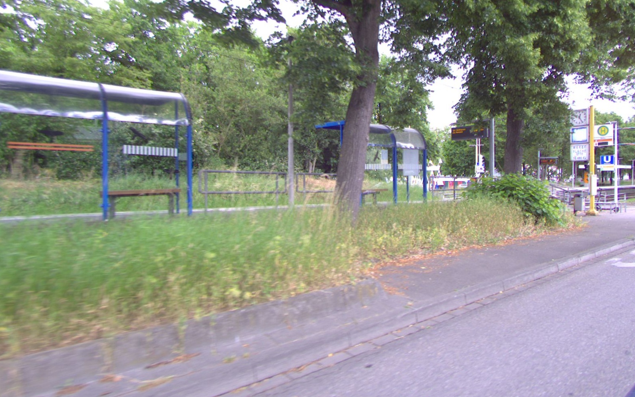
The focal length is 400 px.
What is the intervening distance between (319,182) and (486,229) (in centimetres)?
623

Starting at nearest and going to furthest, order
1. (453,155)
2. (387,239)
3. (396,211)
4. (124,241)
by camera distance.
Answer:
(124,241) < (387,239) < (396,211) < (453,155)

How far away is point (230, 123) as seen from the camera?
887 inches

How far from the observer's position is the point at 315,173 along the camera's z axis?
32.5 feet

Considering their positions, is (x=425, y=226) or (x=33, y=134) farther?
(x=33, y=134)

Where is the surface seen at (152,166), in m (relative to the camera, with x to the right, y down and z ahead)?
(-8.02, -1.51, 19.77)

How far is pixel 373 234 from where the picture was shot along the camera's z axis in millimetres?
7785

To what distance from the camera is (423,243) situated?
778 cm

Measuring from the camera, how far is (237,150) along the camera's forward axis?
2332 cm

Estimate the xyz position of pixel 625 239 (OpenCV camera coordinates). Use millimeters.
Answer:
(7543, 955, 9560)

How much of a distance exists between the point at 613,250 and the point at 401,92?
228 inches

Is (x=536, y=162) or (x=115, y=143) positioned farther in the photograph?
(x=536, y=162)

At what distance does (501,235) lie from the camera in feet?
30.2

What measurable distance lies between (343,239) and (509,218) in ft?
17.7

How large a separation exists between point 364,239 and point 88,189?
46.9 ft

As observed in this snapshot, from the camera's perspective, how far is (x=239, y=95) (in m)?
22.0

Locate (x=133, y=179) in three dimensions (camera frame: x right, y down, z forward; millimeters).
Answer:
(-7950, -797, 17653)

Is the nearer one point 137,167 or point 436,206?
point 436,206

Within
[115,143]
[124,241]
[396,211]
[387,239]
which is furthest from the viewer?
[115,143]

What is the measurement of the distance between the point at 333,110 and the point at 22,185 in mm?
14603

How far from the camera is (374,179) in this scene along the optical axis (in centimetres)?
2833

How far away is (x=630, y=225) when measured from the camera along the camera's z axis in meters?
12.2

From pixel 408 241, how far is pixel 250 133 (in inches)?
722
